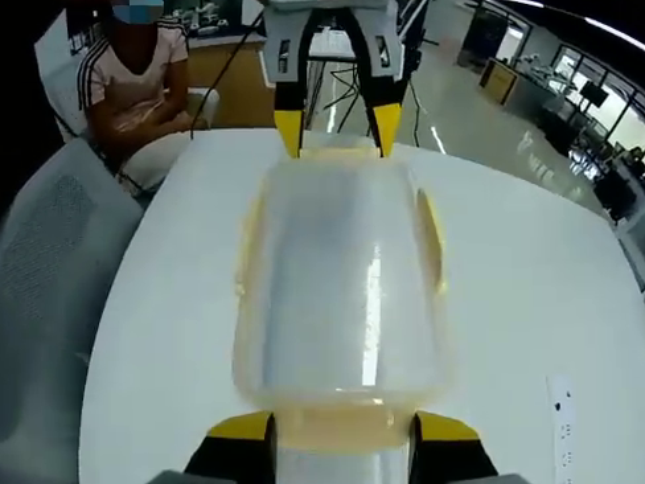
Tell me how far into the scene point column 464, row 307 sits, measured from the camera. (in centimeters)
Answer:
Approximately 30.6 cm.
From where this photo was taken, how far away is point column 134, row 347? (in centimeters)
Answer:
Approximately 23.7 cm.
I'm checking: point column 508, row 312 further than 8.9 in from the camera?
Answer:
Yep.
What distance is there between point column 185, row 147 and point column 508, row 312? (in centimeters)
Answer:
Approximately 60.1 cm.
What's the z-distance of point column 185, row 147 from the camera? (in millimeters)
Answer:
Approximately 464 mm.
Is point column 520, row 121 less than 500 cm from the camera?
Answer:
Yep.
